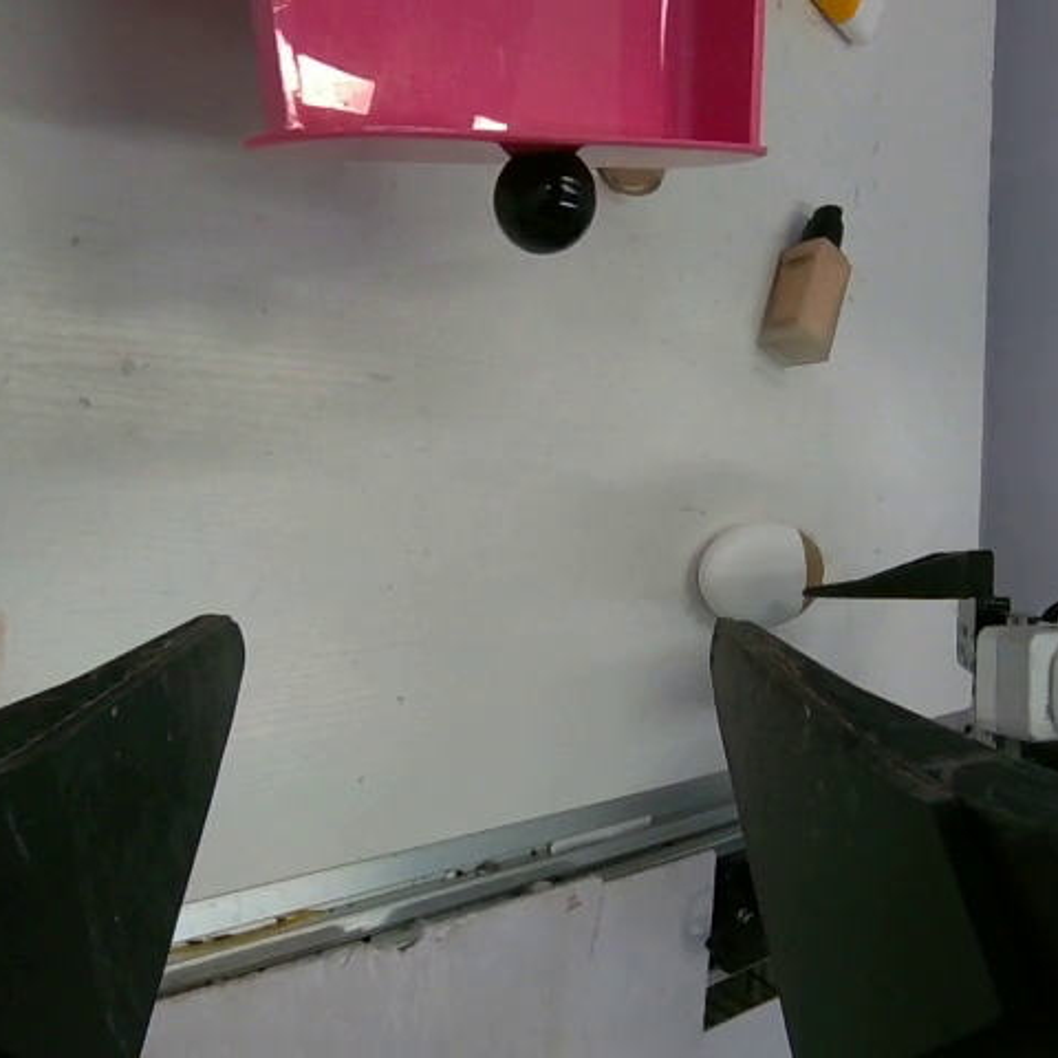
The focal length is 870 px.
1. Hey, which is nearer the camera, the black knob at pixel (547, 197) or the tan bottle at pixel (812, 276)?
The black knob sits closer.
